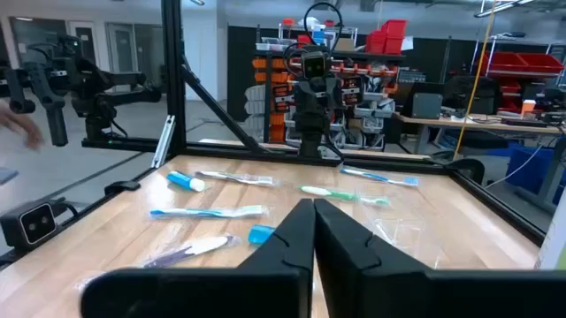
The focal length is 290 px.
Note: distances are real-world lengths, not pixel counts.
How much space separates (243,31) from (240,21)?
644 mm

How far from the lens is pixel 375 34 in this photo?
2.183 metres

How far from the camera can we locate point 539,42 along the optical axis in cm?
402.0

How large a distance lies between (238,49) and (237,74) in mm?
358

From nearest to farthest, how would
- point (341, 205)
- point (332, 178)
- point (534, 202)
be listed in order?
point (341, 205) → point (332, 178) → point (534, 202)

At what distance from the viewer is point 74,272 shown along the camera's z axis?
33.4 cm

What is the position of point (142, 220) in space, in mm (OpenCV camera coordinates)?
(-225, 96, 453)

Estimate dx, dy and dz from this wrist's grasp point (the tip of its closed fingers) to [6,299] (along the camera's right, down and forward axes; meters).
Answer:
(-0.297, 0.125, 0.184)

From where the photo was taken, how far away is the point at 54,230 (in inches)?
15.61

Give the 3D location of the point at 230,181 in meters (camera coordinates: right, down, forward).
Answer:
(-0.117, 0.047, 0.622)

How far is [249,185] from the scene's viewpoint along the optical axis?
0.608 metres

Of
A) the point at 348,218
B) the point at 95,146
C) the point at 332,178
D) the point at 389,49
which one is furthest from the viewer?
the point at 389,49

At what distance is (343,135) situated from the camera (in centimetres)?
233.6

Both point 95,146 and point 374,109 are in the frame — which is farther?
point 374,109

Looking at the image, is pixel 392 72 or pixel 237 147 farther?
pixel 392 72

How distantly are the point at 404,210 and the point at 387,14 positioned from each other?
501.7 centimetres

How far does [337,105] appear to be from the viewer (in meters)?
0.564

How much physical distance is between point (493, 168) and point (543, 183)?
0.601m

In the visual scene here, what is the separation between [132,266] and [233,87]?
4297 millimetres

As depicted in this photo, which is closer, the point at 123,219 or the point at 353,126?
the point at 123,219

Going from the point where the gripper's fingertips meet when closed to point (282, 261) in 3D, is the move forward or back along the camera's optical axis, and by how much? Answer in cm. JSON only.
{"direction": "back", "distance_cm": 4.9}

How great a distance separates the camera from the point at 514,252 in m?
0.427

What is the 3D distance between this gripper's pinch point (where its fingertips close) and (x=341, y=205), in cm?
45.3

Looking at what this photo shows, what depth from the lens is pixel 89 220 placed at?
0.443 m

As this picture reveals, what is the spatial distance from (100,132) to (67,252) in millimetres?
509

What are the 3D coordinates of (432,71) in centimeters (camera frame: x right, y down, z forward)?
(234.8, -139.3, 448.4)

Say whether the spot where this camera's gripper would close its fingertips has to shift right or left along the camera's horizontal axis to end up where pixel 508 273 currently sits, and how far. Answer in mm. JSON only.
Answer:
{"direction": "right", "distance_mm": 17}
